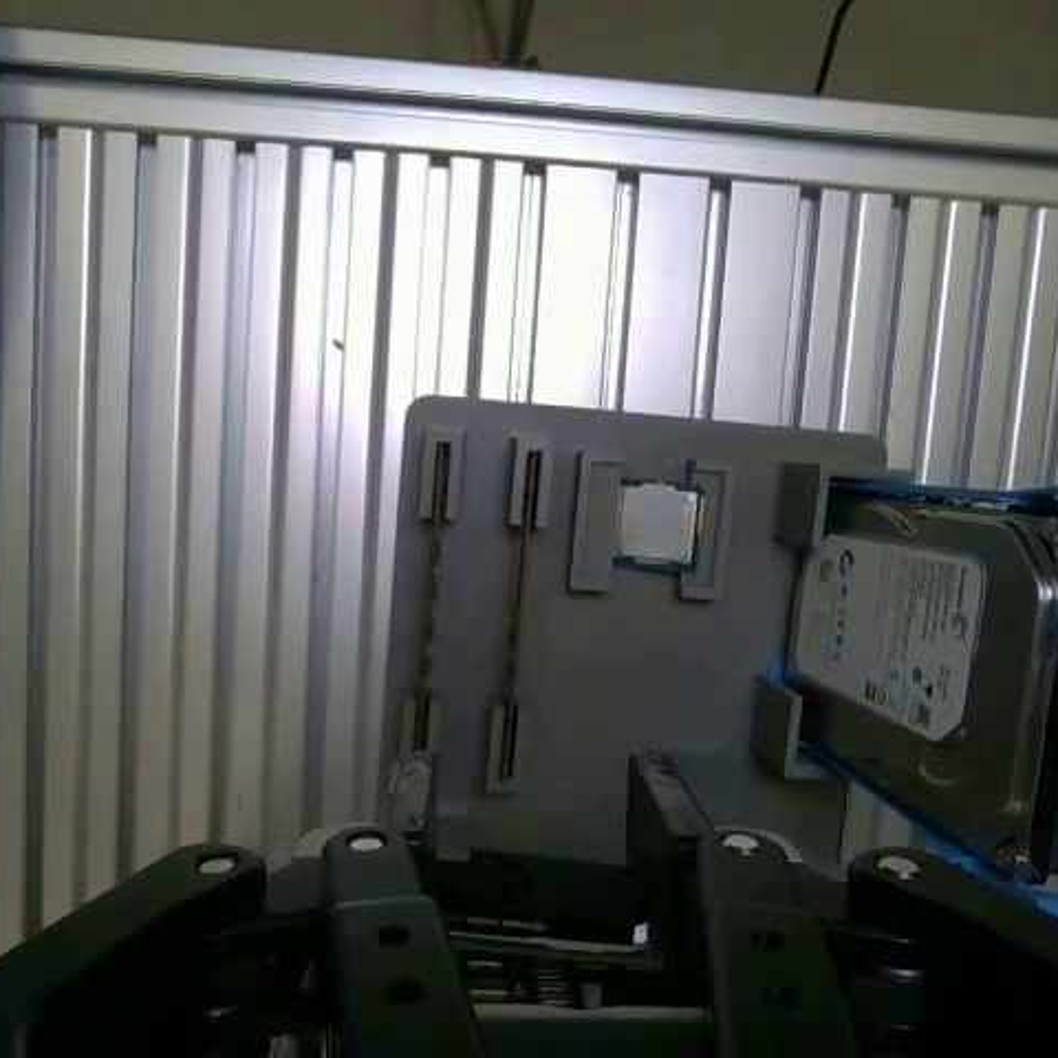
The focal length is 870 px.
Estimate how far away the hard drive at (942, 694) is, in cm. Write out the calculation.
True size ~ 10.5 cm
Endpoints: (913, 816), (992, 495)
Size in the image = sqrt((992 - 913)**2 + (816 - 495)**2) = 331 px
Depth = focal length * true size / size in the image = 870 * 10.5 / 331 = 27.6 cm
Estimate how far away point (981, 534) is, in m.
0.26
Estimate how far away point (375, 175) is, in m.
0.36
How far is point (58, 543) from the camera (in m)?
0.37
